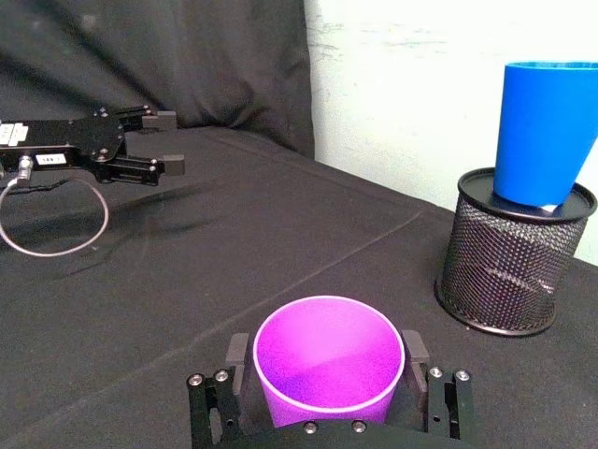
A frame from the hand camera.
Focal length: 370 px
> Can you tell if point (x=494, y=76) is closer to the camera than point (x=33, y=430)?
nope
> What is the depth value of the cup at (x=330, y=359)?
The estimated depth of the cup at (x=330, y=359) from the camera is 17 cm.
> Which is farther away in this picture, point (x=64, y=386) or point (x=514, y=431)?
Checking point (x=64, y=386) against point (x=514, y=431), the farther from the camera turns out to be point (x=64, y=386).
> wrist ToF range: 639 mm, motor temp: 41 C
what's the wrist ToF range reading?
The wrist ToF range reads 639 mm.
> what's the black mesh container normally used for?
holding pens and pencils
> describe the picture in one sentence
A gripper holds a purple-pink cup over a black cloth surface, with a blue cup on a black mesh container to the right and another robot gripper at the left.
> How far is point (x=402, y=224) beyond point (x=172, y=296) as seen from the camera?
Measured from the camera, point (x=402, y=224) sits behind point (x=172, y=296) by 10 cm.
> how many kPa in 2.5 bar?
2.5 bar is 250 kPa.
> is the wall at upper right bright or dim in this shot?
bright, nearly washed out
